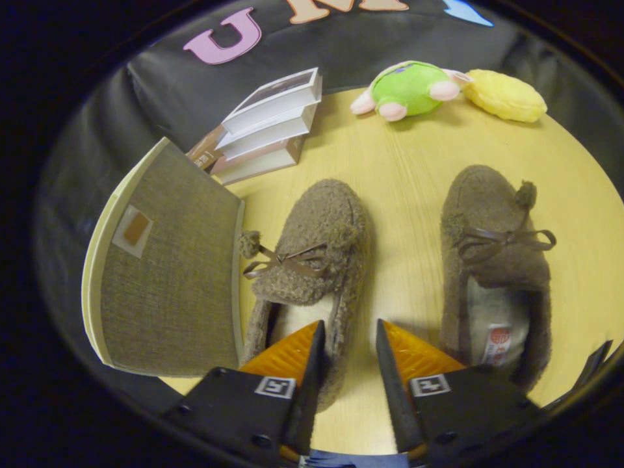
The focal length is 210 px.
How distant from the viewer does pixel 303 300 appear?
12.2 centimetres

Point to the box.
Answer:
(170, 286)

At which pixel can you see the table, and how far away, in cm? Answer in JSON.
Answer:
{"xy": [401, 188], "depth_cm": 22.6}

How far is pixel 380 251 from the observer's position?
0.649ft

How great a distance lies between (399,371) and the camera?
0.234ft

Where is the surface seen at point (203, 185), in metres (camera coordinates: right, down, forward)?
(-0.144, -0.071, 0.246)

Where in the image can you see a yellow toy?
(505,96)

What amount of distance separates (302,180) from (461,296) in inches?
10.31

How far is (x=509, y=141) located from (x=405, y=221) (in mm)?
260

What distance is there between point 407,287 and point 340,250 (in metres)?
0.081

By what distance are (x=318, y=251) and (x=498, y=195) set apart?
0.140 m

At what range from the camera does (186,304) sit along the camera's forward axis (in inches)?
6.72

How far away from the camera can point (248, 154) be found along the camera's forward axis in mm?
328

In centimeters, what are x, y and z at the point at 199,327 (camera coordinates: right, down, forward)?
(-12.0, 10.3, 17.3)

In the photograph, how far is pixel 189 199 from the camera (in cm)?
21.7

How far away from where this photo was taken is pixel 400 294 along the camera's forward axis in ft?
0.554

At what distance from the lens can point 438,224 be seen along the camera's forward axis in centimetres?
18.6

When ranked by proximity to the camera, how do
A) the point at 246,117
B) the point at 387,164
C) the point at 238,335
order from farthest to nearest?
the point at 246,117 → the point at 387,164 → the point at 238,335

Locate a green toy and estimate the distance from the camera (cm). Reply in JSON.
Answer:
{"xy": [411, 88], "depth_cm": 21.7}

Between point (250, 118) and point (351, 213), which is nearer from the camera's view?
point (351, 213)

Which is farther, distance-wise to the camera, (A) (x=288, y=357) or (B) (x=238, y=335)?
(B) (x=238, y=335)
